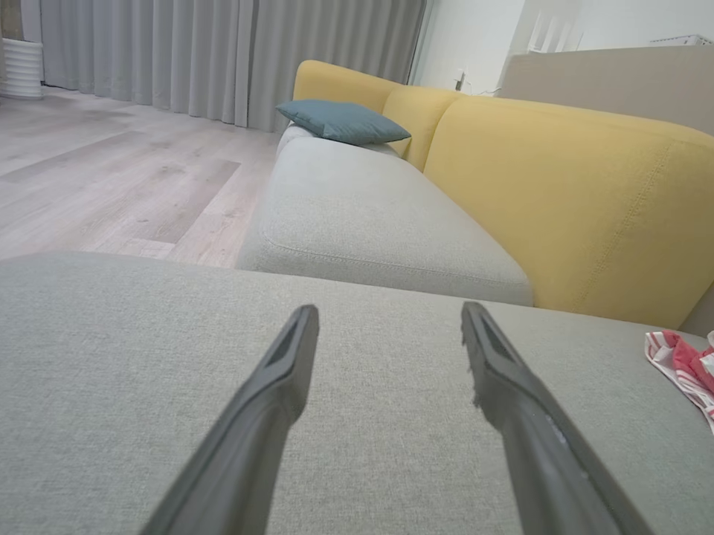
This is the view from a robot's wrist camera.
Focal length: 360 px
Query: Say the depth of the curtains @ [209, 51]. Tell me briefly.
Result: 3.20 m, roughly.
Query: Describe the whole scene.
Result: A gripper with two dark fingers is held over a grey upholstered seat in an indoor room. Beyond it is more grey seating with yellow backrests and a blue-green cushion, and a bit of red and white fabric lies at the right edge. Pale wood-look flooring and long grey curtains are in the background.
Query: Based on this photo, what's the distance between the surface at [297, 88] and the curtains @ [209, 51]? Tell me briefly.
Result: About 1.10 m, straight-line.
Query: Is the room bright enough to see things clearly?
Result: Yes, it's evenly and brightly lit.
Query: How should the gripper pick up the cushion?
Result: Pinch a corner or edge and lift gently.
